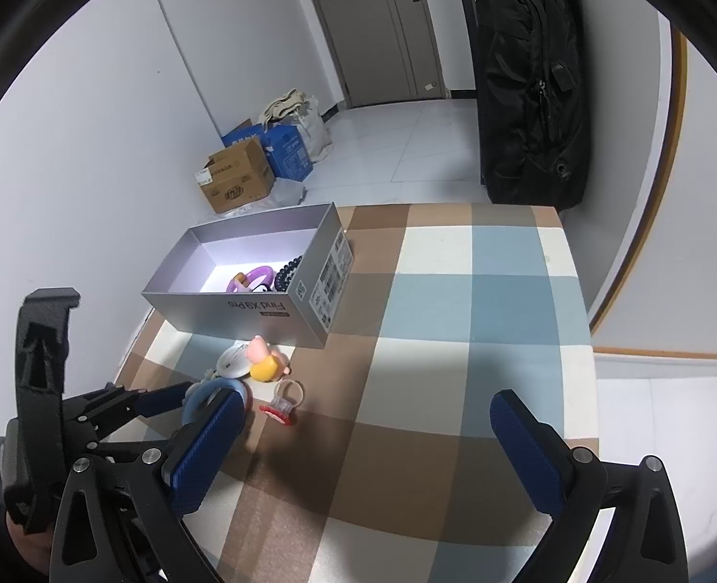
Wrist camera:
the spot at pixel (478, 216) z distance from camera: 26cm
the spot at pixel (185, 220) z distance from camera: 106cm
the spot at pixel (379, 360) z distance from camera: 20cm
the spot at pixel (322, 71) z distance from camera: 193cm
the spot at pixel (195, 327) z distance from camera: 25cm
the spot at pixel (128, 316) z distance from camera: 84cm
